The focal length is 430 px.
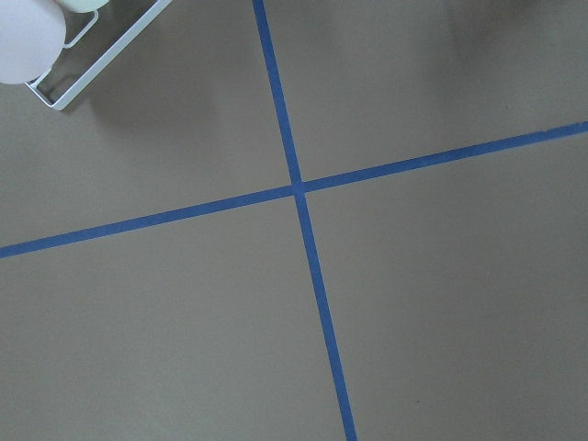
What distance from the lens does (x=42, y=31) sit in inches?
11.92

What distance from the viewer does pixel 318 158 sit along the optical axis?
398 mm

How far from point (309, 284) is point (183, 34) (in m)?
0.262

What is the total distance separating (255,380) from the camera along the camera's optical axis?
402mm

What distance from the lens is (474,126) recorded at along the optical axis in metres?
0.395

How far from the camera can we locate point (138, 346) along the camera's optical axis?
15.92 inches

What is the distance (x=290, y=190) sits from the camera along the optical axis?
1.310 ft

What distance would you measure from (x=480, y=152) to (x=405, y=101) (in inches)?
3.27

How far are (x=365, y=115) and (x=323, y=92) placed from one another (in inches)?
1.73

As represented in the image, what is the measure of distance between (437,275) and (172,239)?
0.250 m

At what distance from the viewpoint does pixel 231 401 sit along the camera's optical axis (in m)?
0.403

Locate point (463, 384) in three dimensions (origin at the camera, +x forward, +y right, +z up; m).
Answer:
(0.398, 0.158, -0.151)

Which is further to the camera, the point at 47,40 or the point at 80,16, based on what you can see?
the point at 80,16

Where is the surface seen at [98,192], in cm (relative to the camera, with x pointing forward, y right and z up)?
(40.3, -18.4, 2.9)

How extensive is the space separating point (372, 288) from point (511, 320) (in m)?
0.132

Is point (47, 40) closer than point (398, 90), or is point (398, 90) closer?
point (47, 40)

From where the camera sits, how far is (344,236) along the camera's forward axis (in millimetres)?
399

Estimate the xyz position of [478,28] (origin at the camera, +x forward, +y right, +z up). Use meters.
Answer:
(0.394, 0.170, 0.180)

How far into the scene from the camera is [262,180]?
40.0cm

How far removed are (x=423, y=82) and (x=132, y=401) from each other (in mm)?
405
